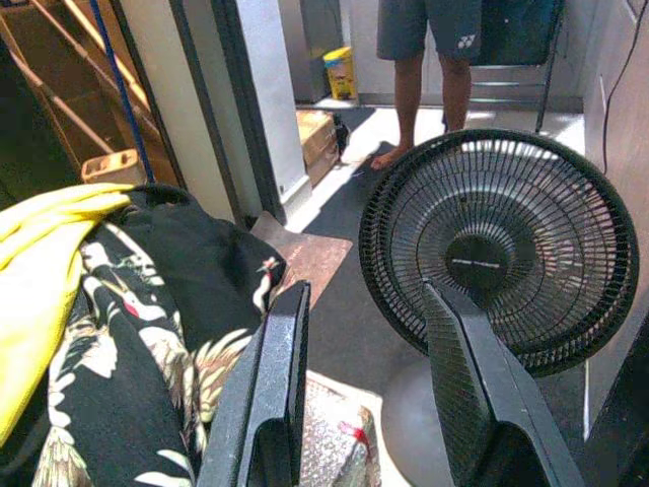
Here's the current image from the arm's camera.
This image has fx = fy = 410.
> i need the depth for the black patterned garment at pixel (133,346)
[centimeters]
24.7 cm
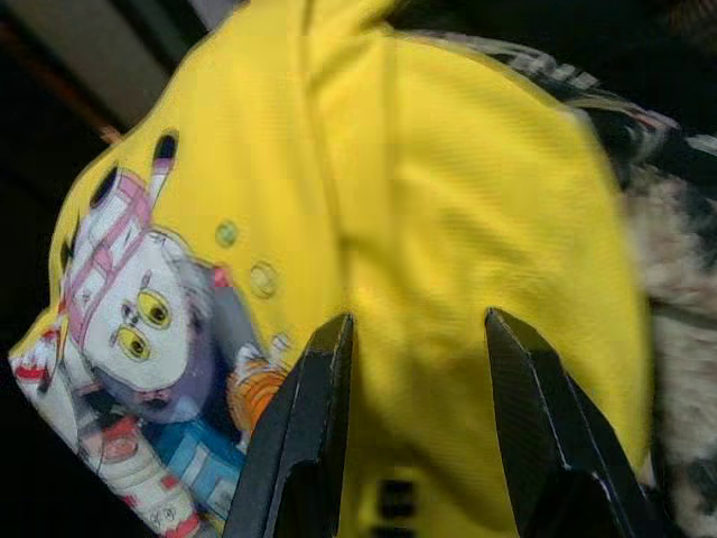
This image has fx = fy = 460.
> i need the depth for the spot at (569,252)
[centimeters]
11.9 cm
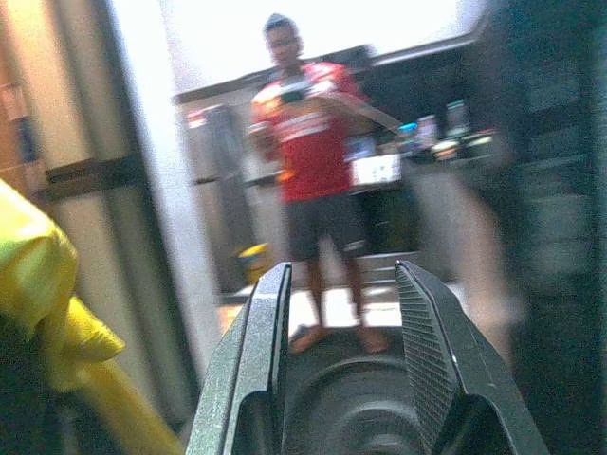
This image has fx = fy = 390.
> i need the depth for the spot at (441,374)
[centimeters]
7.3 cm
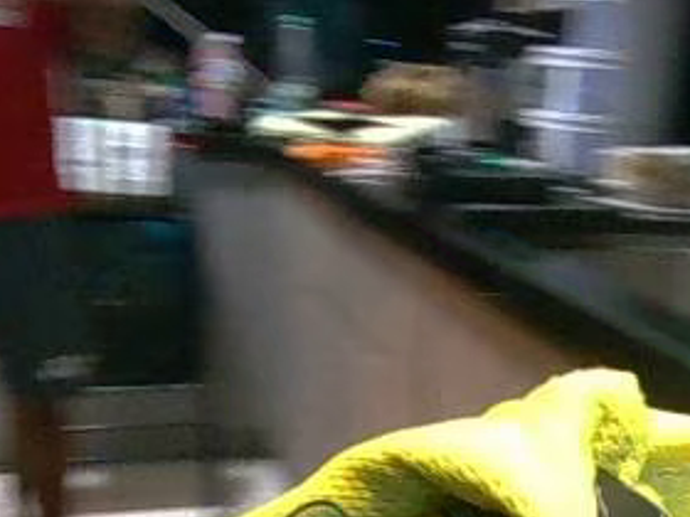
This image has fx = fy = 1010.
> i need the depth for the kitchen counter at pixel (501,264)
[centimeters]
90.6 cm
